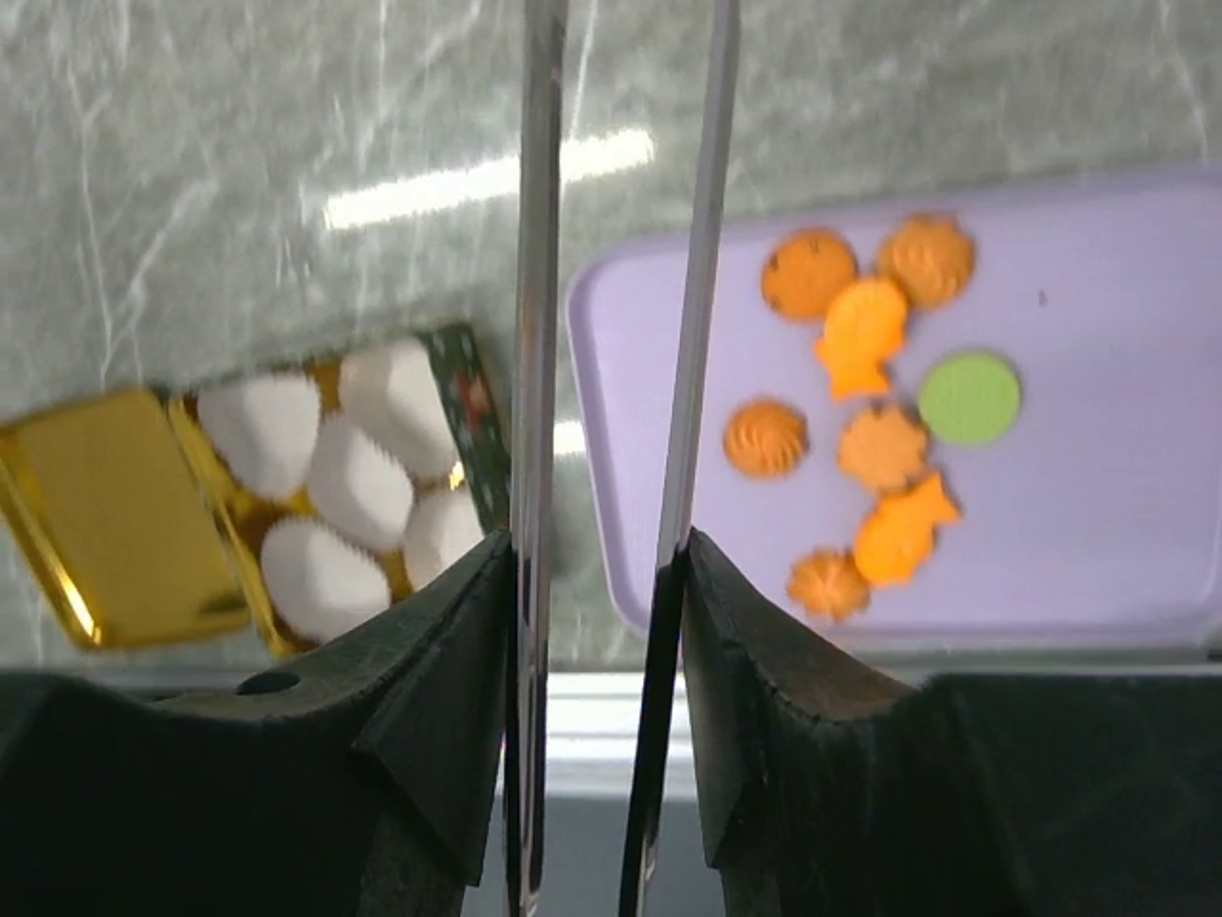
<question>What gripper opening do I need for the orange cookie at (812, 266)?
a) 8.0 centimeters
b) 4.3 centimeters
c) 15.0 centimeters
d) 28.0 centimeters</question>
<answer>b)</answer>
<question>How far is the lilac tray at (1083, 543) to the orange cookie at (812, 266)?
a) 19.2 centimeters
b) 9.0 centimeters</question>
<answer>a)</answer>
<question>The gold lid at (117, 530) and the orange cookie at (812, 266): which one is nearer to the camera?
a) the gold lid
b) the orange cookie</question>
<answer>b)</answer>
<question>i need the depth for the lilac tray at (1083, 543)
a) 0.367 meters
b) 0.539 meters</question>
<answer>a)</answer>
